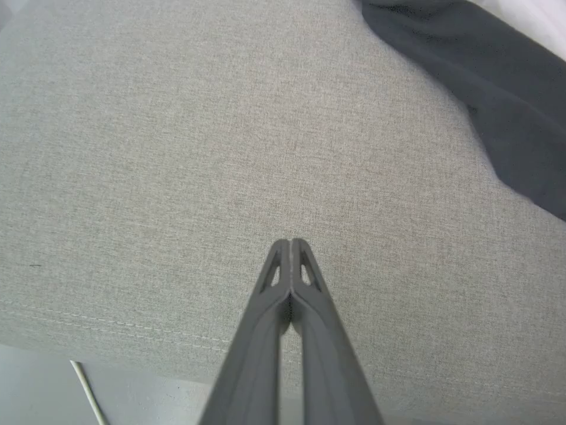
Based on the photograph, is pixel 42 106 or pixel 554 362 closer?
pixel 554 362

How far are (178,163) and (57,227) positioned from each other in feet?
0.307

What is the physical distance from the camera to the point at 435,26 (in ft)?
0.693

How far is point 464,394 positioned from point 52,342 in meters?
0.272

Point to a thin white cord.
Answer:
(88,393)

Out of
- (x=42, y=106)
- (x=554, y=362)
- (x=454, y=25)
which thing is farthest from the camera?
(x=42, y=106)

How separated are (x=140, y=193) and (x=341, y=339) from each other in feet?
0.615

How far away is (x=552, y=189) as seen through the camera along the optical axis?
185 mm

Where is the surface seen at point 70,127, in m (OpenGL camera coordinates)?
(-0.163, 0.065, -0.227)

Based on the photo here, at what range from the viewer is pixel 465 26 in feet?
0.659

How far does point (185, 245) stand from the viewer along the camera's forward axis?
19.9cm

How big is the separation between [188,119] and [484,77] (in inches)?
8.74

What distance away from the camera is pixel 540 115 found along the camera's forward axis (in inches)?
7.07

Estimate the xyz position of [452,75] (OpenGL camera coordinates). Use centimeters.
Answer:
(12.8, 10.4, -20.9)

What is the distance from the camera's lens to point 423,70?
0.760ft

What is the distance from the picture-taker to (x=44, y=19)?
0.898 feet

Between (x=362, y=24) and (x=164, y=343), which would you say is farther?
(x=362, y=24)

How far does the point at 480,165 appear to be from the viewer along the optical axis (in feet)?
0.661
